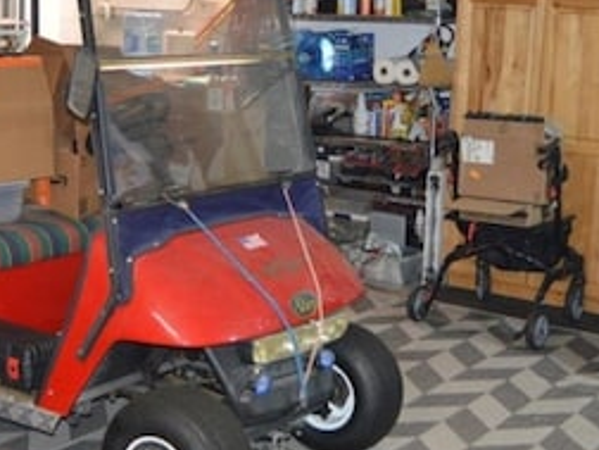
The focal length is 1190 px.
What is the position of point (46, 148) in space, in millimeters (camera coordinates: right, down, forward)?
(-1063, -318, 4919)

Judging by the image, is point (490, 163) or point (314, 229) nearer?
point (314, 229)

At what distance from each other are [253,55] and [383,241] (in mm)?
2948

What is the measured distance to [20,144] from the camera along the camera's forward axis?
15.7ft

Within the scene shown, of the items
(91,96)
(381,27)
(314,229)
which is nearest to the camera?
(91,96)

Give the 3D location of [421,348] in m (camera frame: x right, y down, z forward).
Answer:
(0.60, 0.61, 6.06)

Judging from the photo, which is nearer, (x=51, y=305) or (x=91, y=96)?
(x=91, y=96)

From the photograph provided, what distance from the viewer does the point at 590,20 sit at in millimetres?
6430

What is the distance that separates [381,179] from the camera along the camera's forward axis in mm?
7287

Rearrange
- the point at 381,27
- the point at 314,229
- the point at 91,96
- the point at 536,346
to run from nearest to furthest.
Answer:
1. the point at 91,96
2. the point at 314,229
3. the point at 536,346
4. the point at 381,27

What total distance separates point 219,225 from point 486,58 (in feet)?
9.97

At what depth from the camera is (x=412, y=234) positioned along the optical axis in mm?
7326

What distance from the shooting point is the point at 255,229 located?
4.28 m

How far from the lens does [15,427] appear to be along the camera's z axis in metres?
4.85

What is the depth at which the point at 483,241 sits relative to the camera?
6.35 m

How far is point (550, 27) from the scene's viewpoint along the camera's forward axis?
655 cm

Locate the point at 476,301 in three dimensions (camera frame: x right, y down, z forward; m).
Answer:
(0.99, 0.42, 6.83)

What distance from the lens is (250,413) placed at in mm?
4012

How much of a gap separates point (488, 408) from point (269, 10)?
79.1 inches

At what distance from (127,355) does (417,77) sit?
3.55 meters

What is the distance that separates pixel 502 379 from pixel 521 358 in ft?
1.14

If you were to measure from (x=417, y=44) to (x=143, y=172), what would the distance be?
4012 mm
